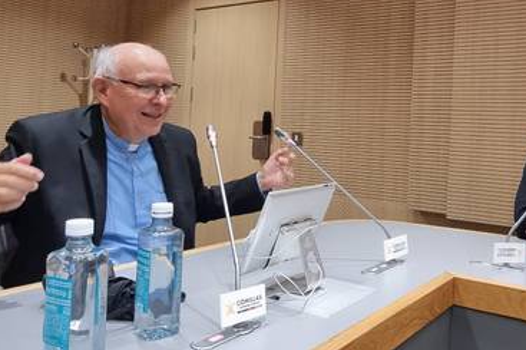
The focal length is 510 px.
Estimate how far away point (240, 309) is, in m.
0.95
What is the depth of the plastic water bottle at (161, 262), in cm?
93.9
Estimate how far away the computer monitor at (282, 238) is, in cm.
118.5
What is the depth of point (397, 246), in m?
1.49
